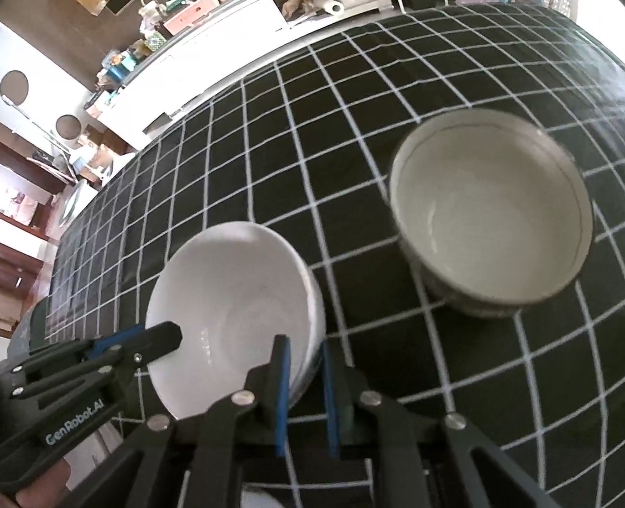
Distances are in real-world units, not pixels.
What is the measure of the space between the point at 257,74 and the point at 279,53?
1196 mm

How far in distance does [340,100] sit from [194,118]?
22.8 centimetres

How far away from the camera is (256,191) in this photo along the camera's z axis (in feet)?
0.784

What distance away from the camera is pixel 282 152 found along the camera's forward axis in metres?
0.245

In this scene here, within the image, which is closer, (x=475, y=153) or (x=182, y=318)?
(x=475, y=153)

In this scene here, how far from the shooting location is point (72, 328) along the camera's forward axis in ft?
1.012

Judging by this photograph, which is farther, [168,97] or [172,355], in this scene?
[168,97]

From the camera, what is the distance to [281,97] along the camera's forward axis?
0.924 ft

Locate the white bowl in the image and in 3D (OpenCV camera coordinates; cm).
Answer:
[231,310], at (-5.3, 3.6, 17.2)

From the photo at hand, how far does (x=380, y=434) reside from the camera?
2.37 inches

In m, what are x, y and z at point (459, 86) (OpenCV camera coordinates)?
(0.138, -0.160, 0.200)

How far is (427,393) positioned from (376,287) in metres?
0.072

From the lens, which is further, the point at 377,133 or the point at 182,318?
the point at 377,133

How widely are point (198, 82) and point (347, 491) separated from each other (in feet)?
5.476

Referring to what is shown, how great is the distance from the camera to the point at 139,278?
26.5 centimetres

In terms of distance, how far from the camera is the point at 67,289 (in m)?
0.360

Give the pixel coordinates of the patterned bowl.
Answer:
(491, 232)

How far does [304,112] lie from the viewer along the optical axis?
0.256 metres

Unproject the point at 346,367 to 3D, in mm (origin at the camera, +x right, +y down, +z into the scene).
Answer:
(13, 41, 95)
